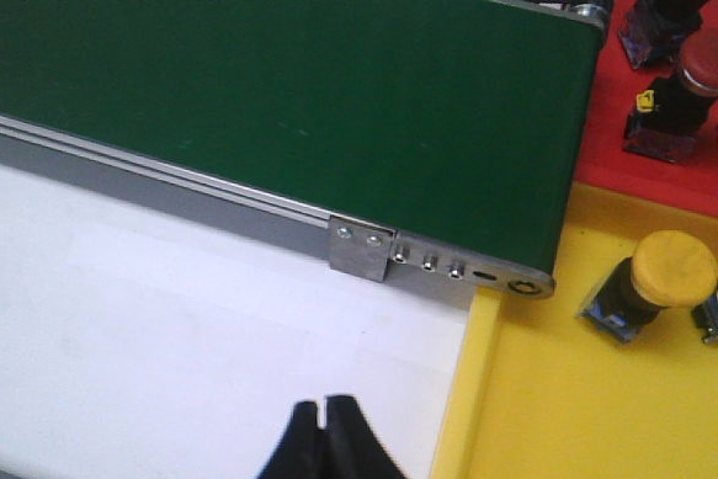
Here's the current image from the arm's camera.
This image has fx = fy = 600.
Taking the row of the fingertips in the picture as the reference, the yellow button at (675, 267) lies above it.
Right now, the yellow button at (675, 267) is 234 mm from the gripper tips.
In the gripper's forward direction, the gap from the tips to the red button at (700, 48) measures 248 mm.
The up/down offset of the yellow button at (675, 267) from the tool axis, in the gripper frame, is 22 mm down.
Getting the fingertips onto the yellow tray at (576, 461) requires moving 132 mm right, 133 mm down and 174 mm forward.
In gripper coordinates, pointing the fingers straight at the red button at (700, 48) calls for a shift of 196 mm right and 73 mm up.
